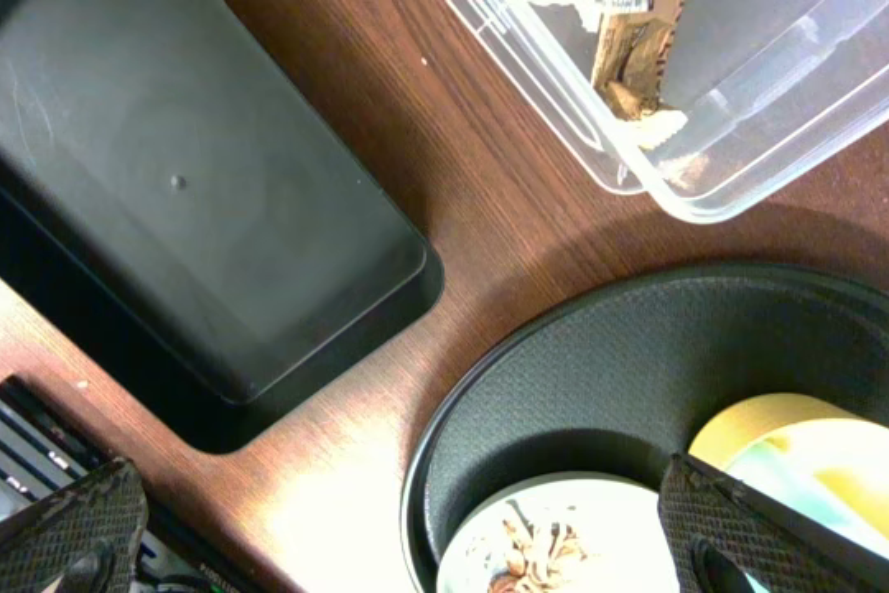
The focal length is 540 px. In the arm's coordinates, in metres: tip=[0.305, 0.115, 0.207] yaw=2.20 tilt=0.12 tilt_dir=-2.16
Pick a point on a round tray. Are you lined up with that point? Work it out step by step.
Round tray: at (593, 394)
Spot straight below the gripper: (421, 225)
Error right in the image: about 0.109 m
Error up in the image: about -0.104 m
Image right, in the arm's axes = (cos(yaw), sin(yaw)) = (cos(2.20), sin(2.20)) = (-0.589, 0.808)
Image up, in the arm's axes = (-sin(yaw), cos(yaw)) = (-0.808, -0.589)
Move = error right * image right + error up * image up = 0.109 * (-0.589, 0.808) + (-0.104) * (-0.808, -0.589) = (0.020, 0.149) m
New position = tip + move = (0.305, 0.115) + (0.020, 0.149) = (0.325, 0.264) m
Length of the move = sqrt(0.020^2 + 0.149^2) = 0.150 m
Lined up (within 0.02 m)? 0.150 >= 0.02, so no
